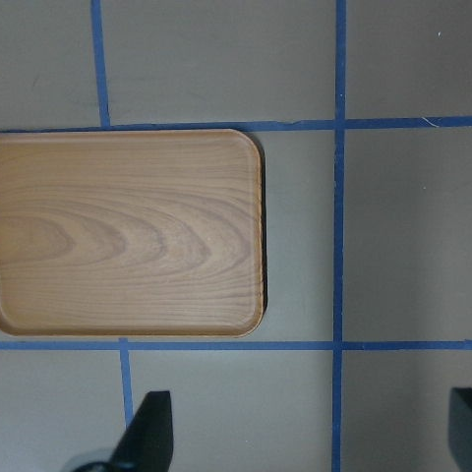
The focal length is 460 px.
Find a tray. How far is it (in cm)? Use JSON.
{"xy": [126, 231], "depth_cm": 49.7}
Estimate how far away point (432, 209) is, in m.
0.48
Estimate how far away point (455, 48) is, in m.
0.45
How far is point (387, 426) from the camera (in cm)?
52.7
